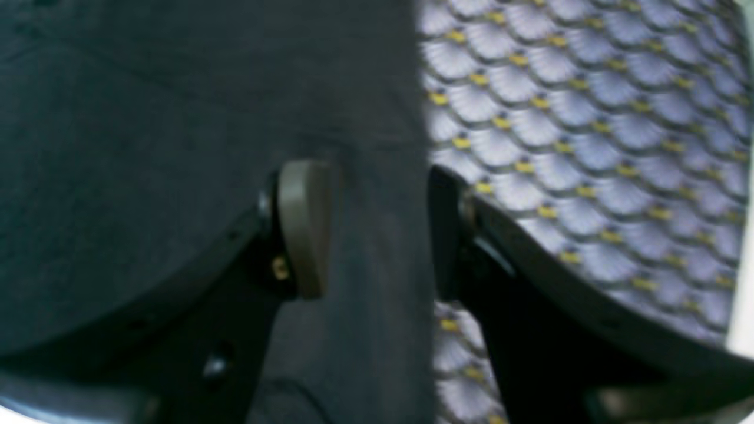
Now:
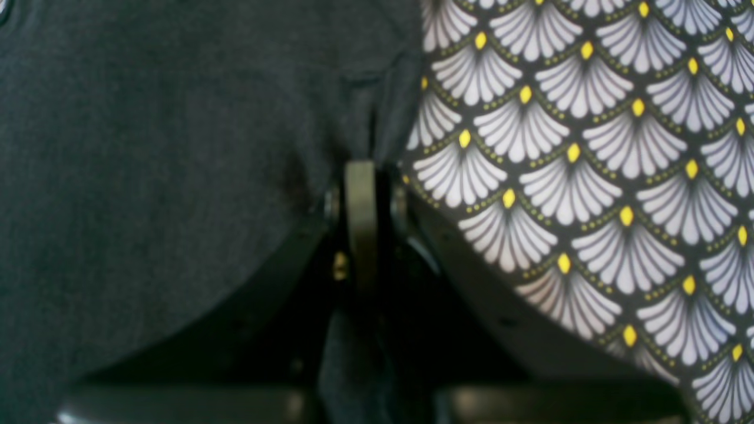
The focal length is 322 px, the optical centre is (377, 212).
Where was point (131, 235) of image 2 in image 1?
[186, 231]
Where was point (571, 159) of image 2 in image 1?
hidden
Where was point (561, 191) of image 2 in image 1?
hidden
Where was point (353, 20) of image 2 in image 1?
[373, 106]
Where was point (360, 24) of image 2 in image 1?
[377, 110]
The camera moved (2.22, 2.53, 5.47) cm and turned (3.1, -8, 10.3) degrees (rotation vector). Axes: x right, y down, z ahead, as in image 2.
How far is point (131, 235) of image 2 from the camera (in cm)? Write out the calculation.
Same point in image 1: (186, 231)
Lens distortion: small
Without the rotation = (186, 231) rotated by (-3.1, 8, -10.3) degrees = (249, 275)
Parallax in x = 249 − 131 = 118 px
Pixels from centre = 249 − 377 = -128 px
Depth = (focal length × move right − pixels from centre × move ahead) ÷ parallax = (322 × 2.22 − (-128) × 5.47) ÷ 118 = (714.84 − (-700.16)) ÷ 118 = 1415 ÷ 118 = 12.0 cm
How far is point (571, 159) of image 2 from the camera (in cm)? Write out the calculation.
Same point in image 1: hidden, so can't triangulate
Depth ≈ 11.6 cm
